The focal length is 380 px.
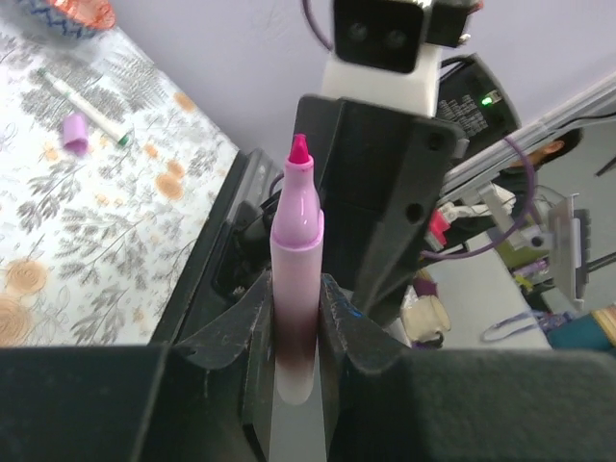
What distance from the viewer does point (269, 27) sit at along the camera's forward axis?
0.63 metres

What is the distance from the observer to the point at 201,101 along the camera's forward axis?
0.70 m

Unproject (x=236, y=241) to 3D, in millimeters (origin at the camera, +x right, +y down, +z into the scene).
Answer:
(-89, 9, 523)

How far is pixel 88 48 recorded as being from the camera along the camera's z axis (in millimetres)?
503

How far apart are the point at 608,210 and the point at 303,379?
3.19 meters

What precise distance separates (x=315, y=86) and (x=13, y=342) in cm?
59.1

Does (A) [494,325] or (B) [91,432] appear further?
(A) [494,325]

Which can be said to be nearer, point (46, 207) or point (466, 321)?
point (46, 207)

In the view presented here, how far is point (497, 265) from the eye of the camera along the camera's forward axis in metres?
2.73

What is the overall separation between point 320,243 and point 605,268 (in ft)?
10.36

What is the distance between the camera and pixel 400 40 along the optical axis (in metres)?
0.17

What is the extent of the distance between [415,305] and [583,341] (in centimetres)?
171.0

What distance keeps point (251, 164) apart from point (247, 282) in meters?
0.29

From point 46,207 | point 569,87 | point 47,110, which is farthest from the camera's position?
point 569,87

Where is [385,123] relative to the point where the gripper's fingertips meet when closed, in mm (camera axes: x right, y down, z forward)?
(42, -71, 29)

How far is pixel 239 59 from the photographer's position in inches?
25.92

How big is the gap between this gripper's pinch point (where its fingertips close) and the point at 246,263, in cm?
37.9

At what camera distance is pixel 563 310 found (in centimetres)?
243.5

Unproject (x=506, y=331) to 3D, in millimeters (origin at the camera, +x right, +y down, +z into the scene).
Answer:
(1286, 605, 2332)

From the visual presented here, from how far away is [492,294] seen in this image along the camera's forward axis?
258.9 cm

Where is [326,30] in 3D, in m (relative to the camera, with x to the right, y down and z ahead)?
(0.044, -0.342, 0.627)

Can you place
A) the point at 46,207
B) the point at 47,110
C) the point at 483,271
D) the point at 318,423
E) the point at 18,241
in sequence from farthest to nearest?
the point at 483,271 → the point at 318,423 → the point at 47,110 → the point at 46,207 → the point at 18,241

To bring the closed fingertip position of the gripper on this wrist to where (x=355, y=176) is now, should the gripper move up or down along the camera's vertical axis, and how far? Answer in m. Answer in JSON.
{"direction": "up", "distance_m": 0.047}

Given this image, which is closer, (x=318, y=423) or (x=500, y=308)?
(x=318, y=423)

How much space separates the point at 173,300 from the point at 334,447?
1.164ft

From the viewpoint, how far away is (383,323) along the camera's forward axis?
191mm

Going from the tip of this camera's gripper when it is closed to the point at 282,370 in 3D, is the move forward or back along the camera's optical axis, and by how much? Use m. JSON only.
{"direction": "back", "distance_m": 0.019}
